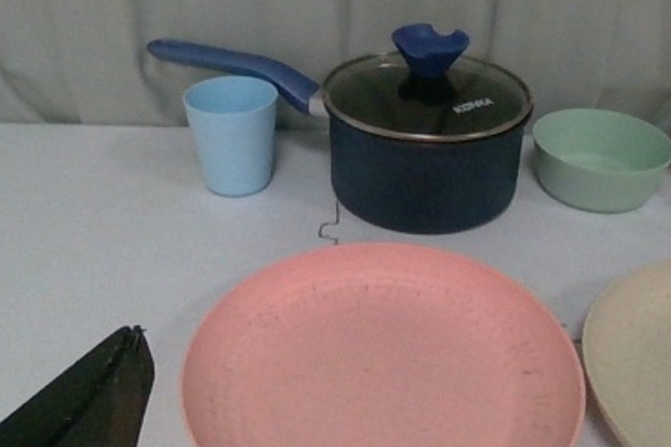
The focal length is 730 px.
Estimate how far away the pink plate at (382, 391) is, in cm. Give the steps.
True size: about 21.9 cm
Opposite edges: (182, 397), (584, 397)
Size in pixels = 584 - 182 = 402 px
Depth = focal length * true size / size in pixels = 730 * 21.9 / 402 = 39.8 cm
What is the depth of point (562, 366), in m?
0.42
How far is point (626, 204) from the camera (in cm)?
59.9
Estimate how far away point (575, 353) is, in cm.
41.9
